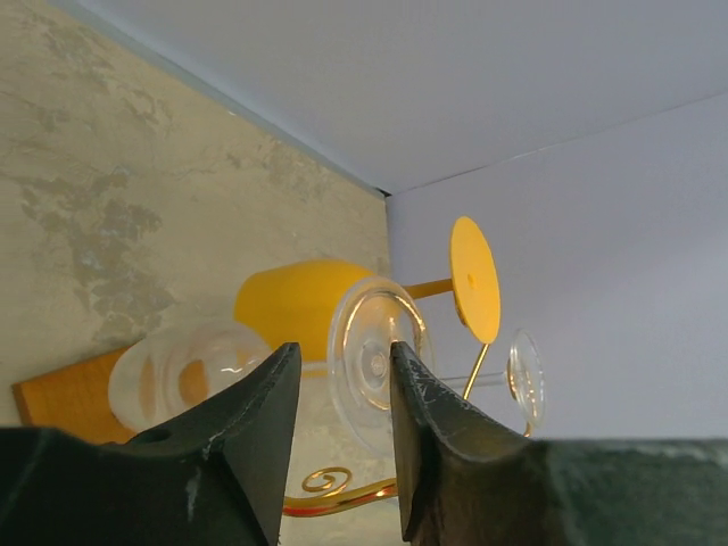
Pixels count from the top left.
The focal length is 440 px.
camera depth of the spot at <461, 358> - 83.0 cm.
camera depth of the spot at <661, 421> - 66.4 cm.
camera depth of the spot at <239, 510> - 7.1 cm.
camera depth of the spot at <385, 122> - 70.8 cm.
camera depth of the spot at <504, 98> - 66.6 cm.
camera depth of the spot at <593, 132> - 77.5 cm.
